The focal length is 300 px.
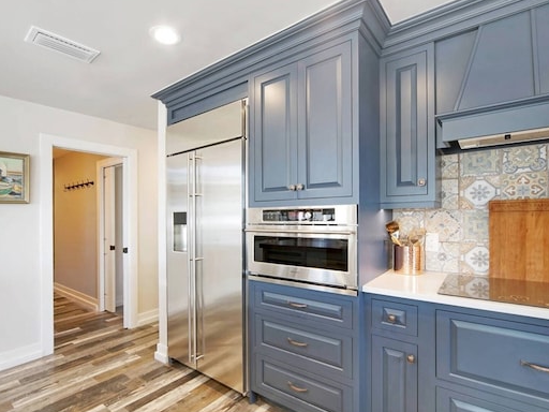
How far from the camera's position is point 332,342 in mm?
1681

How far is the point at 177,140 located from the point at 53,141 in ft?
4.70

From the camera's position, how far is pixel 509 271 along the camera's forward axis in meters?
1.76

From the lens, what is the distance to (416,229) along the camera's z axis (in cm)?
208

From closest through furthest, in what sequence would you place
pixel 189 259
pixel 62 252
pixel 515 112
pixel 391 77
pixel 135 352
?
pixel 515 112 < pixel 391 77 < pixel 189 259 < pixel 135 352 < pixel 62 252

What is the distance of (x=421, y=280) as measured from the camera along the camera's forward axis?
178cm

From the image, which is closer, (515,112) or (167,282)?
(515,112)

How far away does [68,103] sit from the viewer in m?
2.88

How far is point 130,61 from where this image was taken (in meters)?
2.14

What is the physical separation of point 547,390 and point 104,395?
2611mm

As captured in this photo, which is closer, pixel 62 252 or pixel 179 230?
pixel 179 230

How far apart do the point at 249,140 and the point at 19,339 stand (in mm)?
2785

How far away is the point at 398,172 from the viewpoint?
72.3 inches

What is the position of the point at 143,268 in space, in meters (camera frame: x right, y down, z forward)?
(-1.58, 0.75, 3.65)

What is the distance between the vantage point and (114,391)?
7.42 feet

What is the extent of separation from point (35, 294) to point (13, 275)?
27cm

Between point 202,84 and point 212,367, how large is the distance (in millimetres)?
2177

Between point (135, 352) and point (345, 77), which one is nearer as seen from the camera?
point (345, 77)

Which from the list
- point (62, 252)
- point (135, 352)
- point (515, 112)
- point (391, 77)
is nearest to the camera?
point (515, 112)

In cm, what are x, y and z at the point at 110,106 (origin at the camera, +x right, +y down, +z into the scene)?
(-160, -97, 297)

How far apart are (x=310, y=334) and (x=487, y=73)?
1.70 m

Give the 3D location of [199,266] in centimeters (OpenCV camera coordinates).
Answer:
(-57, 47, 235)

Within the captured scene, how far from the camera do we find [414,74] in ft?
5.91
